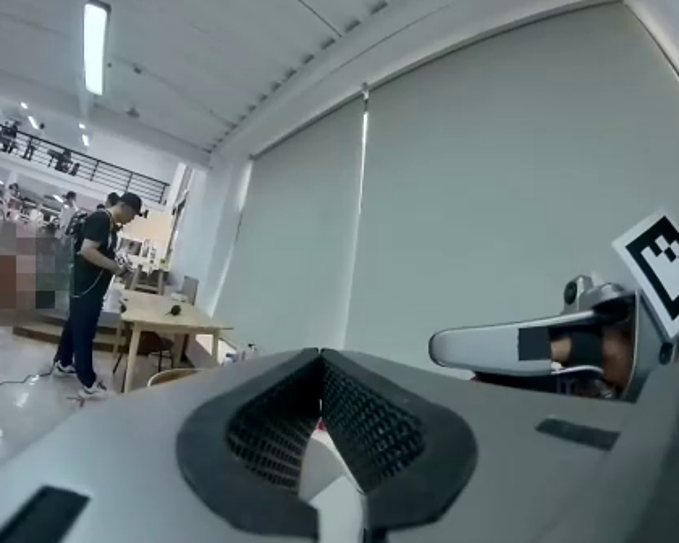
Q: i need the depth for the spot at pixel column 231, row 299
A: 7.5 feet.
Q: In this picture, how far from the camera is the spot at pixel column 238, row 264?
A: 7.6 feet.
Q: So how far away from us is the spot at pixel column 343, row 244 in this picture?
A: 4.8 feet.
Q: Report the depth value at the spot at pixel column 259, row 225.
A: 7.1 feet.
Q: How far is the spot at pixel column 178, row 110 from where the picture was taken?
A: 6.8 feet.
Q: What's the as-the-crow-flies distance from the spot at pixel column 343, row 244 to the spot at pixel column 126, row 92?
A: 9.8 feet.
